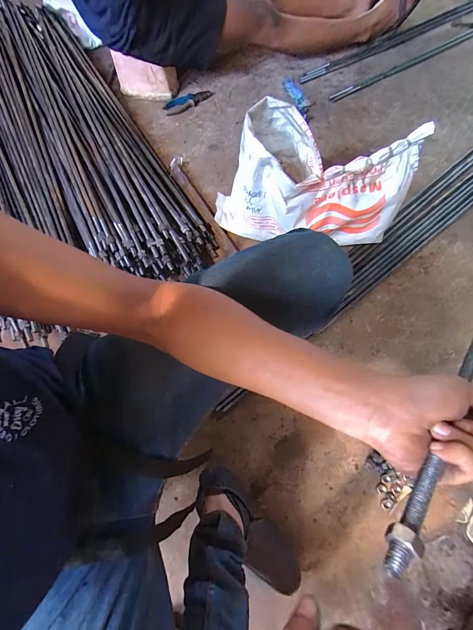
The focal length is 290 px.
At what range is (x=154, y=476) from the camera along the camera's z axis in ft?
1.243

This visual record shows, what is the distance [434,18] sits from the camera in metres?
1.028

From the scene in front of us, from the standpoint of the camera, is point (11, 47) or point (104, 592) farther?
point (11, 47)

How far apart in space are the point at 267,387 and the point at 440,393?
13.2 centimetres

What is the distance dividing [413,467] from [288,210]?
1.889 feet

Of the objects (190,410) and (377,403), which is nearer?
(377,403)

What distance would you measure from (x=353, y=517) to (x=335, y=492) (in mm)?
58

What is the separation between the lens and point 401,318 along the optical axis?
0.737m

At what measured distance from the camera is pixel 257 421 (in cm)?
68.2

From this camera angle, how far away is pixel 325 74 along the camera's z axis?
100.7 cm

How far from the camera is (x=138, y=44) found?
85.0 centimetres

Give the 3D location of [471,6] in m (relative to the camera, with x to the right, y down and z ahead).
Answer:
(0.867, -1.141, 1.060)

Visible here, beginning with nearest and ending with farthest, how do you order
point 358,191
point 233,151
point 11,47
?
point 358,191 → point 233,151 → point 11,47

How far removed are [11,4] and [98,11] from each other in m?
0.603

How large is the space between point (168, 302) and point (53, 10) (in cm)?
167.9

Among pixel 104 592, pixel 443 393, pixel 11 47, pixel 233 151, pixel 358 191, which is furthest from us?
pixel 11 47

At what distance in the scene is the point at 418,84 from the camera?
0.963 metres

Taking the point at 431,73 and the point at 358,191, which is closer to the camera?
the point at 358,191

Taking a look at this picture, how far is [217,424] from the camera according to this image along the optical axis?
684 mm

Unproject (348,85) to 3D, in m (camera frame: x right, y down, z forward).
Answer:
(0.394, -0.811, 1.014)

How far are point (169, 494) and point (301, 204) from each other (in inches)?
28.64

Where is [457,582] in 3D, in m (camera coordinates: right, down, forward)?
(0.435, 0.528, 0.566)

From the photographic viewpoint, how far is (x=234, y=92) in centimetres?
98.3
